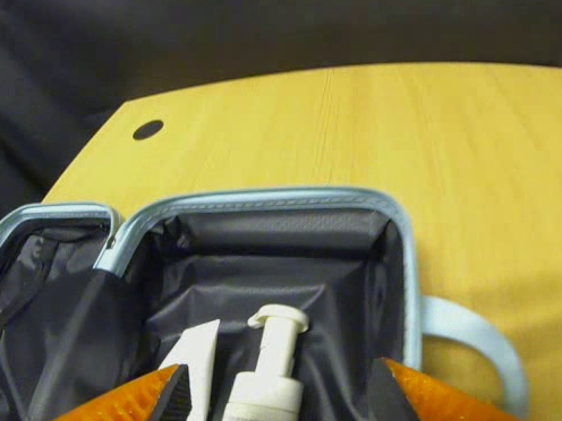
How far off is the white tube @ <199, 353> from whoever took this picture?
Around 23.7 cm.

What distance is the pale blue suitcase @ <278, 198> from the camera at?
Around 26.8 cm.

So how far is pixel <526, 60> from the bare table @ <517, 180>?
Around 35.0 cm.

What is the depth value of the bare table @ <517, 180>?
Around 32.0 cm.

